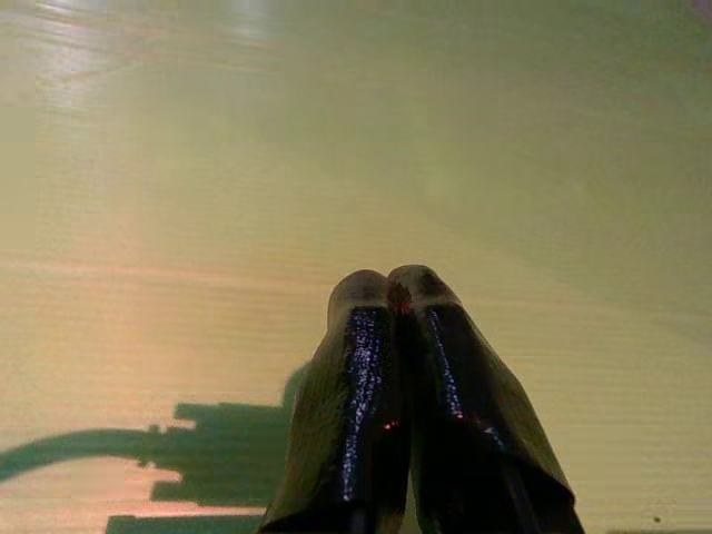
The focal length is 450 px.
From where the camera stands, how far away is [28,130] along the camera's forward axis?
0.465 ft

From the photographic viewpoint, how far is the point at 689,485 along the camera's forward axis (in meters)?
0.117

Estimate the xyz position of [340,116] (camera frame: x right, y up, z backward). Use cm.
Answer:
(-0.5, 5.9, -17.9)

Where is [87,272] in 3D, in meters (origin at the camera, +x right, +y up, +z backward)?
(-0.070, -0.002, -0.119)

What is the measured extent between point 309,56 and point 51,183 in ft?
0.394

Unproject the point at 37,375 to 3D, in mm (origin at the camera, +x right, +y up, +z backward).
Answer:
(-71, -25, -101)

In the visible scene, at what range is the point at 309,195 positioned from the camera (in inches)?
5.94

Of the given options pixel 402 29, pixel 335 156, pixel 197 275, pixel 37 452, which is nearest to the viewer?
pixel 37 452

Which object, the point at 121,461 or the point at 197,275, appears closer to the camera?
the point at 121,461

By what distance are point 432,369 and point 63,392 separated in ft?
0.278

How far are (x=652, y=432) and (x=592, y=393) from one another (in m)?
0.019

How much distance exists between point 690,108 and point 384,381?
0.955 ft

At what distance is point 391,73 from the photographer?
20.7 centimetres

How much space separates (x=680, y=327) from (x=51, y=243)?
0.199 meters

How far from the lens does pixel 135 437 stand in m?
0.099

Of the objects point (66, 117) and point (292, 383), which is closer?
point (292, 383)

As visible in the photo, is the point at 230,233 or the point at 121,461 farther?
the point at 230,233

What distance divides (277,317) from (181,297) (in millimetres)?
26

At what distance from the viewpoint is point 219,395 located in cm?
10.7

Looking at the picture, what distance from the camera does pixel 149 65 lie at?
174 millimetres

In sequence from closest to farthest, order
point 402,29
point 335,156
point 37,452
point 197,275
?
point 37,452 < point 197,275 < point 335,156 < point 402,29

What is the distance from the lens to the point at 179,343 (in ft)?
0.370

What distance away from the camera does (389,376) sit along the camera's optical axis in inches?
2.60
